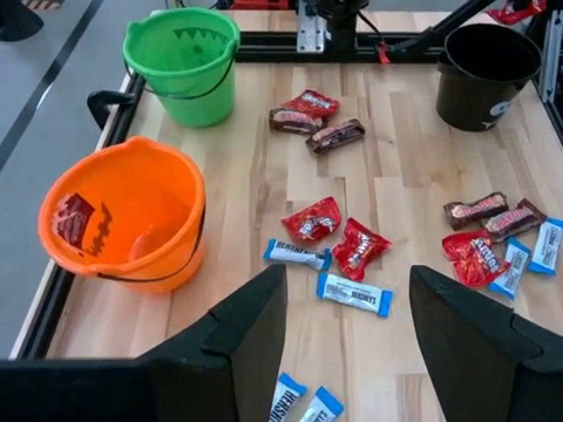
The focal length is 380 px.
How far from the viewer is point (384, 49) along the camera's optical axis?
71.2cm

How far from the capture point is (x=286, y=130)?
0.64 meters

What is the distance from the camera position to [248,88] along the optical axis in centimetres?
70.5

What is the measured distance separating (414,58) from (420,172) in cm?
27.9

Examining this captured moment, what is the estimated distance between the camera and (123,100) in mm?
664

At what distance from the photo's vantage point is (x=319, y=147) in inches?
23.47

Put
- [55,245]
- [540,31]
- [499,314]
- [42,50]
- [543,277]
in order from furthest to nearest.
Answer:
[42,50] → [540,31] → [543,277] → [55,245] → [499,314]

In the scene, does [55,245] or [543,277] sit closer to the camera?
[55,245]

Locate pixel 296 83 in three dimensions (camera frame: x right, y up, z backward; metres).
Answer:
(0.029, 0.236, -0.707)

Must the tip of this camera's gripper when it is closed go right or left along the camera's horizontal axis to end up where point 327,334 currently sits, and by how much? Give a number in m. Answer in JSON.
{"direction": "right", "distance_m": 0.036}

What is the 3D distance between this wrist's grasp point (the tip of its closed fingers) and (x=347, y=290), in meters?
0.37

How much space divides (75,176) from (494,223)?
0.52 m

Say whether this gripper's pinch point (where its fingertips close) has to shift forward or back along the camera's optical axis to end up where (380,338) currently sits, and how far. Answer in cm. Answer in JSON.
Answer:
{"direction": "forward", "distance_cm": 33.5}

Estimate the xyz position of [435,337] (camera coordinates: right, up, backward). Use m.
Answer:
(0.036, -0.030, -0.086)

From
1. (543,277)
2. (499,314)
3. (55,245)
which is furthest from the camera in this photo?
(543,277)

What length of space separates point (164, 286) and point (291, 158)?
271mm

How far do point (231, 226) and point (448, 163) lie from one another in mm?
350

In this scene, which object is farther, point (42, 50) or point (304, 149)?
point (42, 50)

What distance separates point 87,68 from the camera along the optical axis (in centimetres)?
212.5

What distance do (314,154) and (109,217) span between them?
30.8 cm

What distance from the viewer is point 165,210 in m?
0.52

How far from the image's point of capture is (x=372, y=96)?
26.62 inches

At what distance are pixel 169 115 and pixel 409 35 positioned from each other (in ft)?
1.61

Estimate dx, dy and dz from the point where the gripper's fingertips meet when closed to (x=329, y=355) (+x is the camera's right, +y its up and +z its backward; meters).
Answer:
(0.036, -0.149, -0.330)

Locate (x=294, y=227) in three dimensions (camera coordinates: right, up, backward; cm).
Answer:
(2.0, -2.3, -52.0)

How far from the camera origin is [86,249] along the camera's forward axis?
456 millimetres
